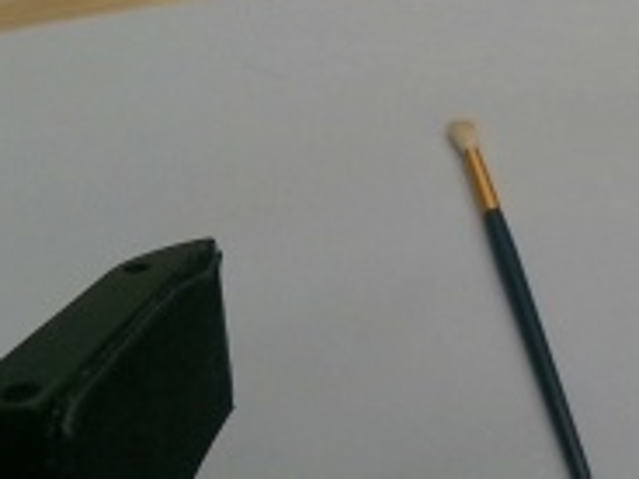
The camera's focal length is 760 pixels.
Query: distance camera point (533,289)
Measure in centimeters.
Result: About 25.2 cm.
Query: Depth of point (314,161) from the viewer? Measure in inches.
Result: About 11.9 in.
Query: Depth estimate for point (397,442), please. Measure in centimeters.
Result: About 21.6 cm.
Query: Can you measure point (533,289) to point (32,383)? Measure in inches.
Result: About 8.1 in.
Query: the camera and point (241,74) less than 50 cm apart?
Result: Yep.
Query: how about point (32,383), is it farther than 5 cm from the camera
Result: Yep.
